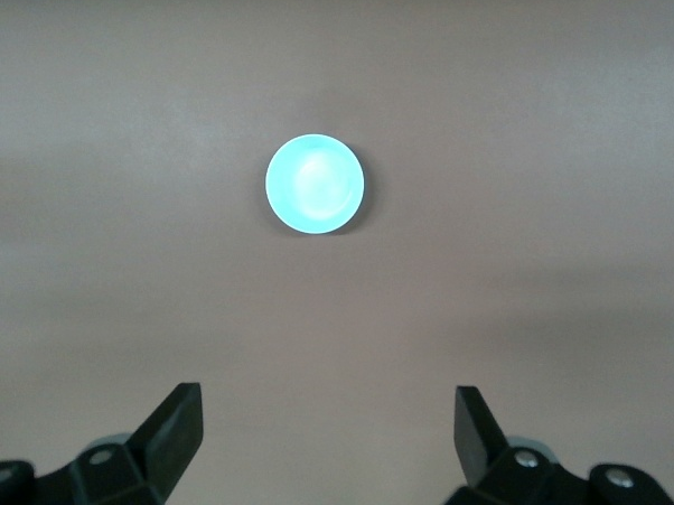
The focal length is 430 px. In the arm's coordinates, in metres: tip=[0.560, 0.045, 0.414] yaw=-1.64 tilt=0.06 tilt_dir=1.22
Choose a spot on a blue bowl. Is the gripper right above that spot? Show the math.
Blue bowl: at (314, 183)
Where the gripper would land: (366, 251)
Offset right in the image ~ -0.067 m
Offset up in the image ~ 0.091 m
Image right, in the arm's axes = (cos(yaw), sin(yaw)) = (cos(-1.64), sin(-1.64)) = (-0.069, -0.998)
Image up, in the arm's axes = (-sin(yaw), cos(yaw)) = (0.998, -0.069)
Move = offset right * image right + offset up * image up = -0.067 * (-0.069, -0.998) + 0.091 * (0.998, -0.069) = (0.095, 0.061) m
Goal = tip + move = (0.560, 0.045) + (0.095, 0.061) = (0.655, 0.106) m
Distance to move = sqrt(0.095**2 + 0.061**2) = 0.113 m
Lined up (within 0.02 m)? 0.113 >= 0.02, so no
